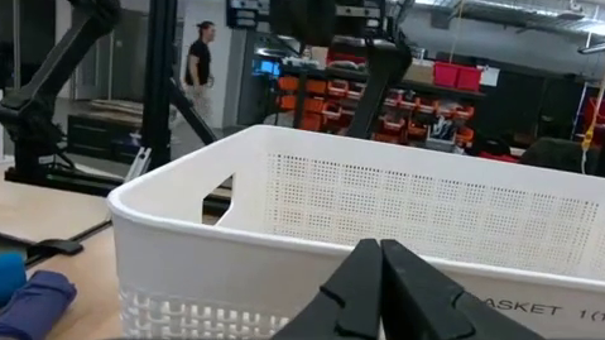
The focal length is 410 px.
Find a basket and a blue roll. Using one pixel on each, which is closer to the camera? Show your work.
Basket: at (563, 244), depth ≈ 40.6 cm
Blue roll: at (19, 327), depth ≈ 34.3 cm
Depths: 34.3 < 40.6
Closer to the camera: blue roll
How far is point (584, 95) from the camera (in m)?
3.578
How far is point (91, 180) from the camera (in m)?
0.817
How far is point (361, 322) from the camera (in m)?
0.062
